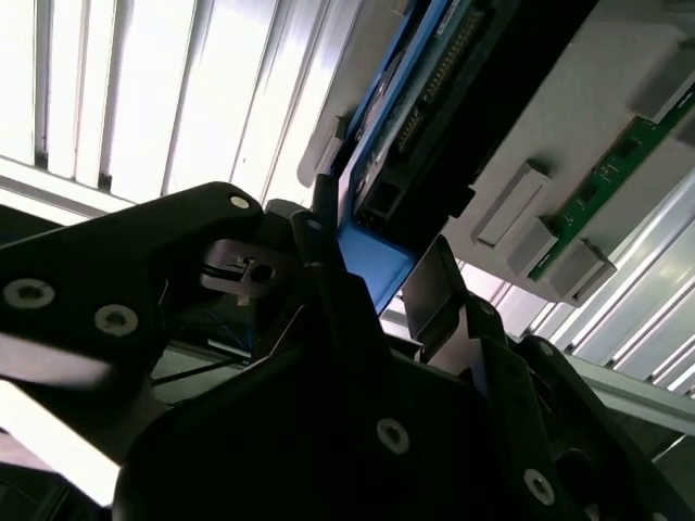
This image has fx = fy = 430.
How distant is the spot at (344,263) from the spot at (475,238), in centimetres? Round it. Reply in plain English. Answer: Going straight from the spot at (475,238) to the spot at (344,263) covers 18cm.
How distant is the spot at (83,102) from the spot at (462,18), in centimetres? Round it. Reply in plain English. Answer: Going straight from the spot at (462,18) to the spot at (83,102) covers 25cm.
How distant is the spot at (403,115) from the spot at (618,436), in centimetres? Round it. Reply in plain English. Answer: Going straight from the spot at (618,436) to the spot at (403,115) covers 9cm.
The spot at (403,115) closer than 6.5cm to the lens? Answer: Nope.
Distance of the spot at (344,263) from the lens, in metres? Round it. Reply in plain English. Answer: The distance between the lens and the spot at (344,263) is 0.11m.
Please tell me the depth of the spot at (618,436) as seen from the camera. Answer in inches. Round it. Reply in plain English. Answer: From where the picture was taken, the spot at (618,436) is about 3in away.
